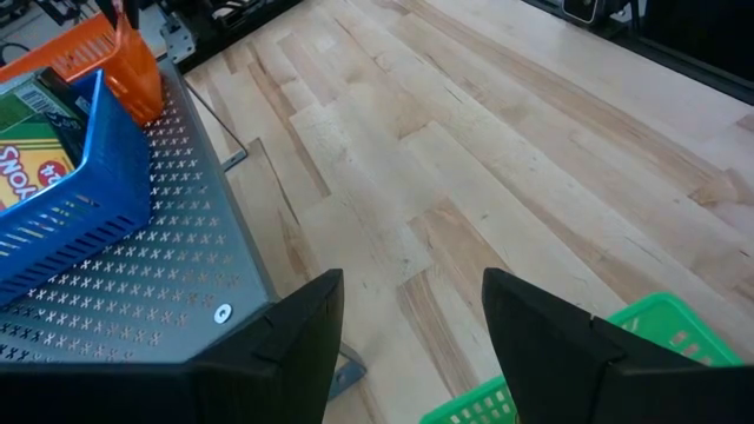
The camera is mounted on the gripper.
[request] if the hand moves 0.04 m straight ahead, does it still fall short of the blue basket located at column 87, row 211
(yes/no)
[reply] Yes
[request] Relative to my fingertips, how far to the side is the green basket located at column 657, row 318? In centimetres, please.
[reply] Right by 13.8 cm
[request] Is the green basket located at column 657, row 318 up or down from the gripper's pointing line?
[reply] Down
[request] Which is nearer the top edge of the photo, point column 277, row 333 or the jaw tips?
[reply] The jaw tips
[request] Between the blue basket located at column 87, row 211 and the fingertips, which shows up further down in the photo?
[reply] The fingertips
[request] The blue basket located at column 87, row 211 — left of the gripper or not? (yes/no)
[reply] Yes
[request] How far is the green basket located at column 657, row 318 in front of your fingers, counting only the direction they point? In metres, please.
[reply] 0.076 m
